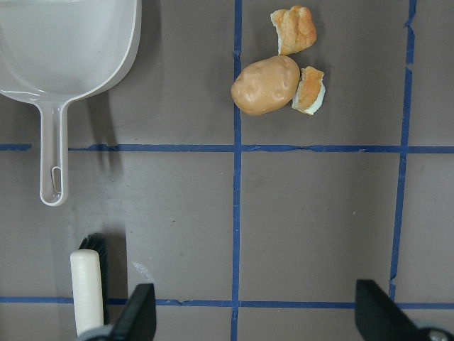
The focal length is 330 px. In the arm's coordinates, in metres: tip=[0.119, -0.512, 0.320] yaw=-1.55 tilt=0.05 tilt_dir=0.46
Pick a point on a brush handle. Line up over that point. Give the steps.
Brush handle: pixel (86, 270)
Going straight down, the gripper lands at: (242, 195)
Offset right in the picture ≈ -0.214 m
Offset up in the picture ≈ -0.092 m
Picture right, in the arm's axes = (cos(yaw), sin(yaw)) = (cos(-1.55), sin(-1.55)) = (0.021, -1.000)
Picture up, in the arm's axes = (-sin(yaw), cos(yaw)) = (1.000, 0.021)
Move = offset right · picture right + offset up · picture up = -0.214 · (0.021, -1.000) + (-0.092) · (1.000, 0.021) = (-0.096, 0.212) m
Goal = tip + move = (0.119, -0.512) + (-0.096, 0.212) = (0.023, -0.300) m
Length of the move = √((-0.096)² + 0.212²) = 0.233 m
Lined up before moving (within 0.02 m)? 0.233 ≥ 0.02, so no
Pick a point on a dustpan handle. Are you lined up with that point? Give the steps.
Dustpan handle: pixel (54, 113)
Going straight down, the gripper lands at: (242, 195)
Offset right in the picture ≈ -0.232 m
Offset up in the picture ≈ 0.117 m
Picture right, in the arm's axes = (cos(yaw), sin(yaw)) = (cos(-1.55), sin(-1.55)) = (0.021, -1.000)
Picture up, in the arm's axes = (-sin(yaw), cos(yaw)) = (1.000, 0.021)
Move = offset right · picture right + offset up · picture up = -0.232 · (0.021, -1.000) + 0.117 · (1.000, 0.021) = (0.112, 0.234) m
Goal = tip + move = (0.119, -0.512) + (0.112, 0.234) = (0.231, -0.278) m
Length of the move = √(0.112² + 0.234²) = 0.259 m
Lined up (within 0.02 m)? 0.259 ≥ 0.02, so no
